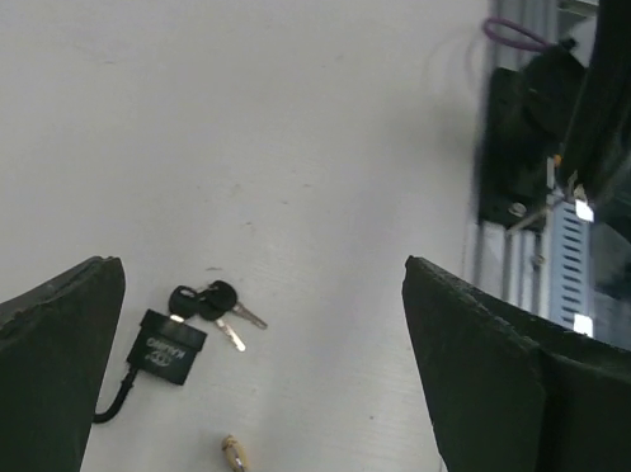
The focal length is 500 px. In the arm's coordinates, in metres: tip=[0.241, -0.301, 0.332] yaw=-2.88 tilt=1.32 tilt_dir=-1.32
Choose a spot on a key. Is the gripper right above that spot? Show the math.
Key: pixel (221, 293)
Going straight down, the gripper lands at: (240, 384)
Gap right in the image ≈ -0.020 m
Gap up in the image ≈ 0.076 m
Image right, in the arm's axes = (cos(yaw), sin(yaw)) = (cos(-2.88), sin(-2.88)) = (-0.966, -0.259)
Image up, in the arm's axes = (-sin(yaw), cos(yaw)) = (0.259, -0.966)
Move = gap right · image right + gap up · image up = -0.020 · (-0.966, -0.259) + 0.076 · (0.259, -0.966) = (0.039, -0.068) m
New position = tip + move = (0.241, -0.301) + (0.039, -0.068) = (0.280, -0.369) m
Distance to move = √(0.039² + (-0.068)²) = 0.078 m
Lined up (within 0.02 m)? 0.078 ≥ 0.02, so no
